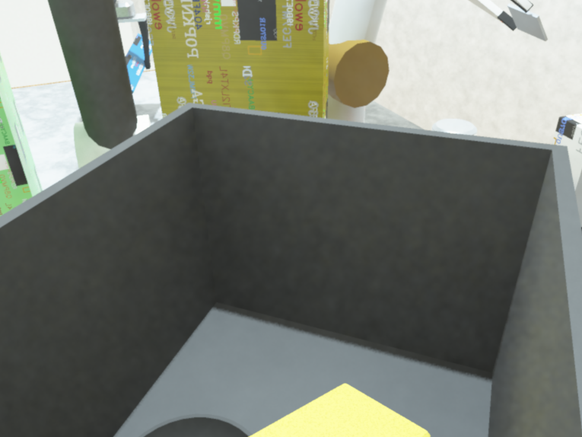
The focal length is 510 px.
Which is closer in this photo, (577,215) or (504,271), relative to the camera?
(577,215)

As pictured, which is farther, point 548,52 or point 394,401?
point 548,52

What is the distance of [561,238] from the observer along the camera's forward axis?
25.7 centimetres

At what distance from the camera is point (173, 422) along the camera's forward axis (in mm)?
380

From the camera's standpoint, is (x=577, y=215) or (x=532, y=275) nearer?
(x=577, y=215)

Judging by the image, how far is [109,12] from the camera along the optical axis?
508 millimetres

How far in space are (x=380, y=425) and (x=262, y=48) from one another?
1.280ft

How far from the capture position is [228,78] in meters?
0.555

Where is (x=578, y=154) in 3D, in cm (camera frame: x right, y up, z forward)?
(26.0, 5.7, 46.4)

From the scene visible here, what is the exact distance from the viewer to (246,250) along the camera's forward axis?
497mm

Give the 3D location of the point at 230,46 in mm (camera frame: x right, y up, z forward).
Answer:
(-64, 180, 537)

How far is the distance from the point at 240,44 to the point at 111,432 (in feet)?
1.266

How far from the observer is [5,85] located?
544 millimetres

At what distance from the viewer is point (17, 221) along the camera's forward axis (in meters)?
0.286

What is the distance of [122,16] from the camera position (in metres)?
0.882

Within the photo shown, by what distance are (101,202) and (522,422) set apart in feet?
0.949

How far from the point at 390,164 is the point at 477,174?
2.51 inches
